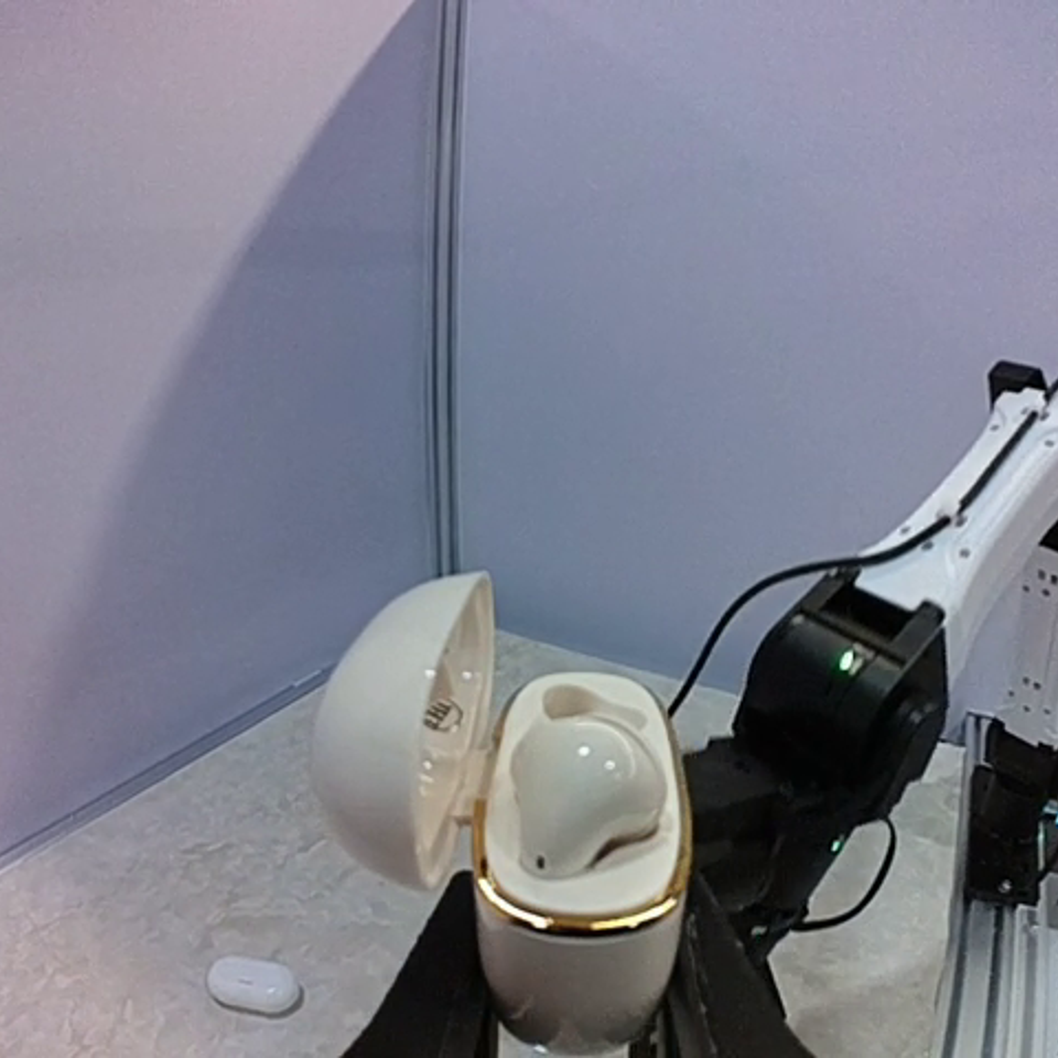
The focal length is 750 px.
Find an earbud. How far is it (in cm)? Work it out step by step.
Location: (587, 776)
Edges: (518, 802), (665, 787)
Size in the image = sqrt((665 - 518)^2 + (802 - 787)^2) = 148 px
Physical size: about 1.4 cm
Depth = focal length * physical size / size in the image = 750 * 1.4 / 148 = 7.1 cm
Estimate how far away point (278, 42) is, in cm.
63.9
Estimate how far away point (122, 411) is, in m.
0.591
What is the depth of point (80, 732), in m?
0.584
